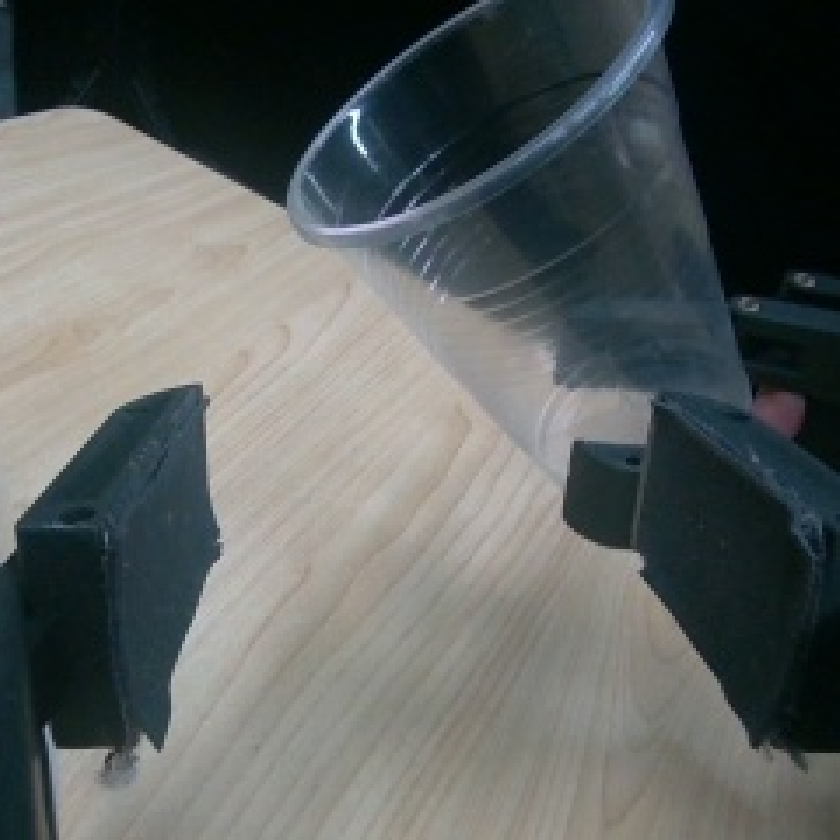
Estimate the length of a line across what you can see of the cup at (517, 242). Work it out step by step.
True span ≈ 5.9 cm
Opposite edges: (362, 274), (698, 206)
Apparent span = √((698 - 362)² + (274 - 206)²) = 343 px
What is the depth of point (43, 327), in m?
0.344
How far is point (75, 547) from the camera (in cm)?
7.4
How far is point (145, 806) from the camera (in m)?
0.208
